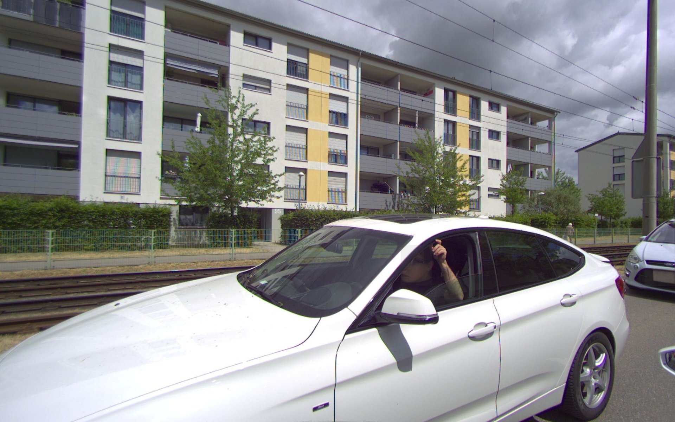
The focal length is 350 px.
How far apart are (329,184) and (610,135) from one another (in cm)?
5522

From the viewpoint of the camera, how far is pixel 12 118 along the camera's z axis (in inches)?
656

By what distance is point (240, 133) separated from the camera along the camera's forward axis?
731 inches

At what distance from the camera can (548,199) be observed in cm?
3247

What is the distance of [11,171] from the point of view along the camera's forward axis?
654 inches

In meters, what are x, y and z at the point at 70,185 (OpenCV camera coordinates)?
(-13.82, -1.36, 17.75)

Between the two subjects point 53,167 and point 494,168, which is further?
point 494,168

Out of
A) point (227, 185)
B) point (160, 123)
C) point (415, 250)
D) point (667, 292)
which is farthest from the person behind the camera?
point (160, 123)

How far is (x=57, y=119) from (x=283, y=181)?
40.4ft

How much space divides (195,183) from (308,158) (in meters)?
9.32

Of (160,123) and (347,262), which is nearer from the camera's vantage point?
(347,262)

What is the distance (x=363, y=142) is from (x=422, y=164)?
250 inches

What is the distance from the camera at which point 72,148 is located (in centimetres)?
1944

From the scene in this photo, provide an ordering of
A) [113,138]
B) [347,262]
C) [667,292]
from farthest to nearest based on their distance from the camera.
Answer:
1. [113,138]
2. [667,292]
3. [347,262]

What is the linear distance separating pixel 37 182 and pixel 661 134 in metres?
70.9

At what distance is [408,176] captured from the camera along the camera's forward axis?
83.0ft

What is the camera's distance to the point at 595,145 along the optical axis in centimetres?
5812

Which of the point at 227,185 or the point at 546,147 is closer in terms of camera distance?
the point at 227,185

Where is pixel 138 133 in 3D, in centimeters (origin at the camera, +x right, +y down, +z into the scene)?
(-1128, -432, 1937)

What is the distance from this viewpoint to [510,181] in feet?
96.7

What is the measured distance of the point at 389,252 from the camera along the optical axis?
2.11m

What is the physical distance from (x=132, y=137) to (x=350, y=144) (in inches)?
553

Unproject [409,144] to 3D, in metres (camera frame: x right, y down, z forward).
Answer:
(6.17, -5.84, 30.59)
